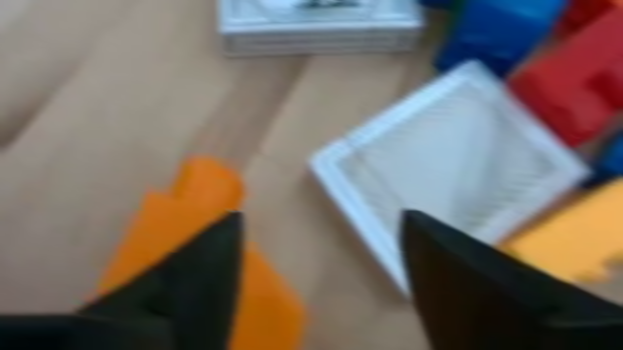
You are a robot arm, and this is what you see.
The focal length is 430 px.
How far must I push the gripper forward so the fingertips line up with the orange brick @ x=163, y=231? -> 0.027 m
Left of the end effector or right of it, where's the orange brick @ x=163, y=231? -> left
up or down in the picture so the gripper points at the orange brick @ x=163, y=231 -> down
